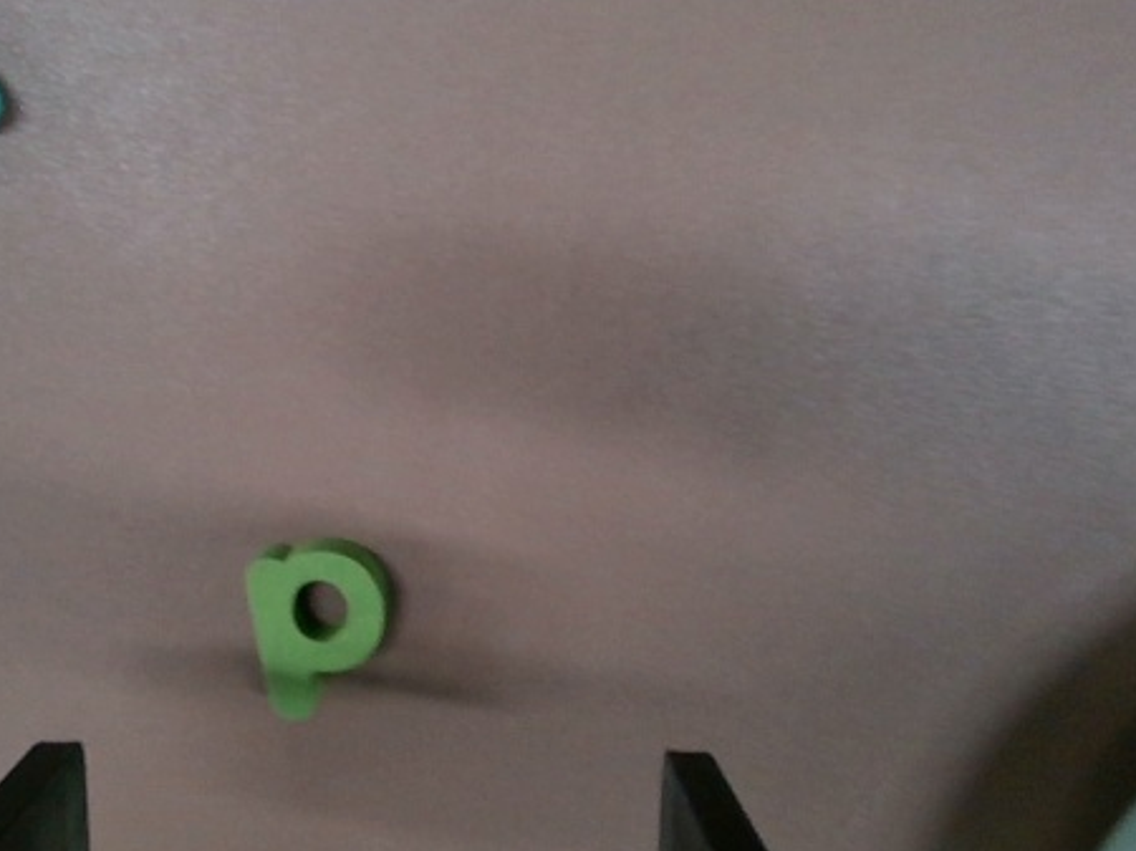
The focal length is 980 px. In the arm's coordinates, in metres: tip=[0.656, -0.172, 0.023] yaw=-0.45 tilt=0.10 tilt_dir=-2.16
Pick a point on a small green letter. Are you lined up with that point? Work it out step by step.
Small green letter: at (304, 645)
Where the gripper would land: (386, 714)
Gap right in the picture ~ -0.015 m
Gap up in the picture ~ 0.019 m
Picture right, in the arm's axes = (cos(yaw), sin(yaw)) = (cos(-0.45), sin(-0.45)) = (0.900, -0.435)
Picture up, in the arm's axes = (-sin(yaw), cos(yaw)) = (0.435, 0.900)
Move = gap right * picture right + gap up * picture up = -0.015 * (0.900, -0.435) + 0.019 * (0.435, 0.900) = (-0.005, 0.024) m
Target = tip + move = (0.656, -0.172) + (-0.005, 0.024) = (0.651, -0.148) m
Length of the move = sqrt((-0.005)**2 + 0.024**2) = 0.025 m
Lined up (within 0.02 m)? 0.025 >= 0.02, so no
